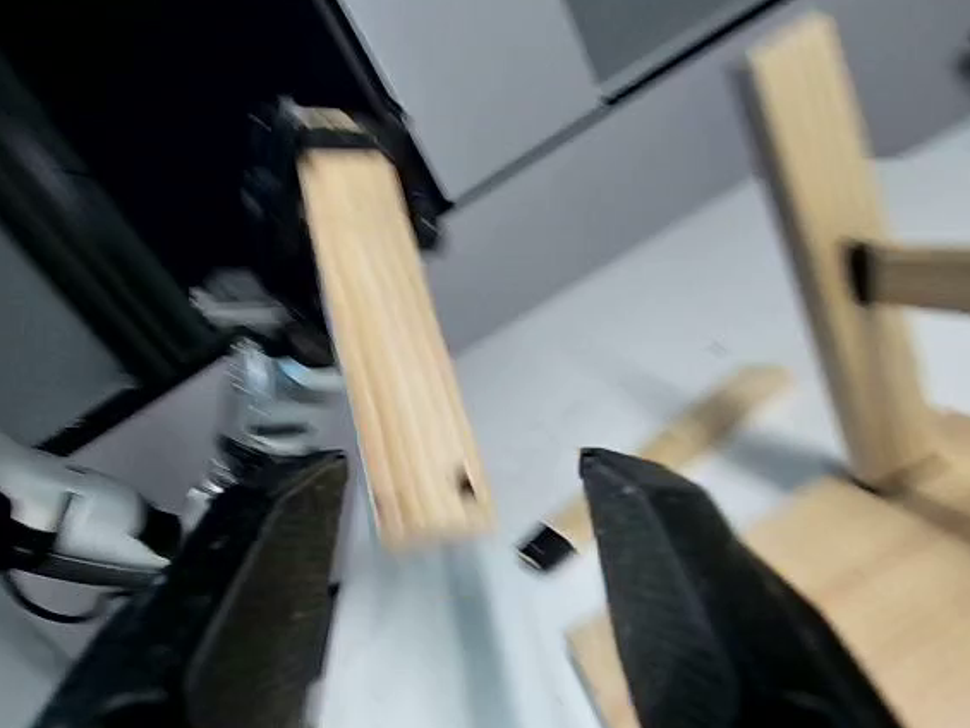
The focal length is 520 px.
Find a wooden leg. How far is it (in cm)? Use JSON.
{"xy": [806, 119], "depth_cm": 20.4}
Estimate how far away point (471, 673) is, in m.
0.32
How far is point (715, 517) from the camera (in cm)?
7.0
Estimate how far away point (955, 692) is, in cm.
17.7
